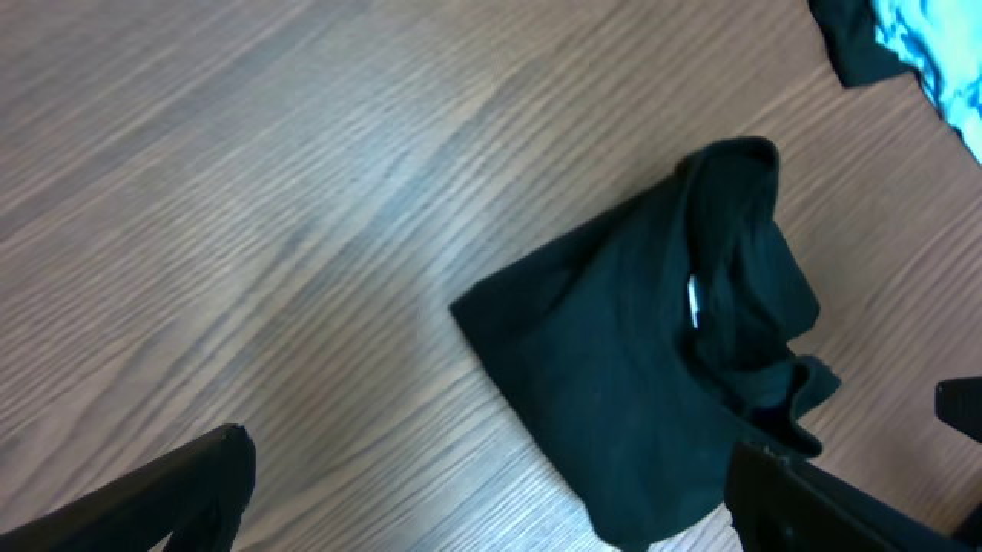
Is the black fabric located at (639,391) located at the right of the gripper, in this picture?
Yes
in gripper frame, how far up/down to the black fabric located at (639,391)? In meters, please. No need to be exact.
0.09 m down
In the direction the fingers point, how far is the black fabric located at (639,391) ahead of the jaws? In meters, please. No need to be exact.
0.13 m
